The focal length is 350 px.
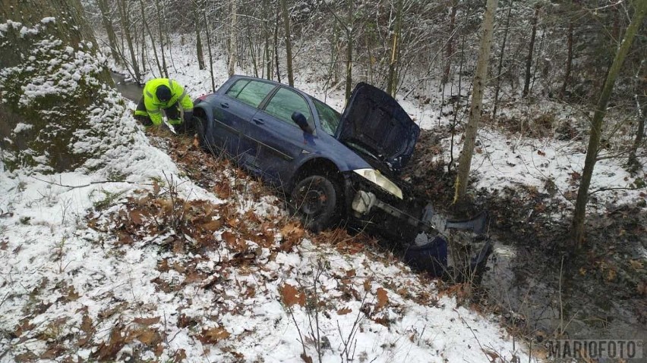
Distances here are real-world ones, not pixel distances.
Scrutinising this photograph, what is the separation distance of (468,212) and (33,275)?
691 cm

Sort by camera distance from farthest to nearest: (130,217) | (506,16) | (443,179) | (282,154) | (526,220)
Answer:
1. (506,16)
2. (443,179)
3. (526,220)
4. (282,154)
5. (130,217)

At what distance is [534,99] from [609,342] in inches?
352

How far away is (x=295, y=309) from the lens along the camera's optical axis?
9.50 feet

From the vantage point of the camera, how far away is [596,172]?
24.5 ft

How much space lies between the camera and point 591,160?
5172mm

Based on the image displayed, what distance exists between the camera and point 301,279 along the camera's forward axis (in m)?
3.36

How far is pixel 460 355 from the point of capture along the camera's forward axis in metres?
3.02

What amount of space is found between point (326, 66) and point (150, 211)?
14264mm

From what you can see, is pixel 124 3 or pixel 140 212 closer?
pixel 140 212

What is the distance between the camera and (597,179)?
7.27 metres

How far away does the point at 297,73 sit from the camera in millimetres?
17516

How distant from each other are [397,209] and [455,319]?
1351mm

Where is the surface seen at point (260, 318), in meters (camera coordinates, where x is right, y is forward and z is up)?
(-0.49, 2.70, -1.06)

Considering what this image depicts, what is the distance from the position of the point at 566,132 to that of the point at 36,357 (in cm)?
1110

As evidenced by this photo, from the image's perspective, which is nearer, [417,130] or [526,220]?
[417,130]

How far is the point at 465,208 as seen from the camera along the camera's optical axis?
7.23m

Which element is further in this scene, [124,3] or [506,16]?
[124,3]

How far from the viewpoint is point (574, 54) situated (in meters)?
11.3

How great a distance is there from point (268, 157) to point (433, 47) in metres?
11.4

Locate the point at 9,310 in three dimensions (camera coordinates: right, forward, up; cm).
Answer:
(-203, 227, -83)

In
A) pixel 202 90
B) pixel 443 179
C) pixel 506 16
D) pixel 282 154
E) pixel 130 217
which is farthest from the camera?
pixel 202 90

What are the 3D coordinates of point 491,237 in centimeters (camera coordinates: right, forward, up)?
(306, 637, -102)
